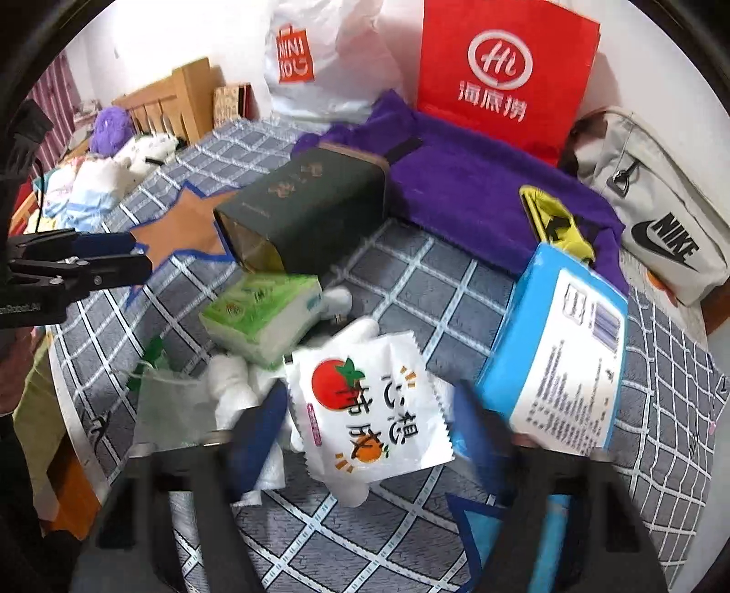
The estimated depth of the white snack packet near 371,406 from the camera is 4.4in.
Seen from the camera, the green tissue pack near 262,315 lies at a depth of 5.3in.
In this image, the depth of the blue box near 558,355 is roughly 4.8in.
Of the spot at 528,340 and the spot at 487,150, the more distant from the viewpoint is the spot at 487,150.
The camera is separated from the spot at 187,115 by 23.5in.
The scene depth at the spot at 477,85 is 10.3in.
The camera sees the spot at 486,531 at a depth of 4.7in.
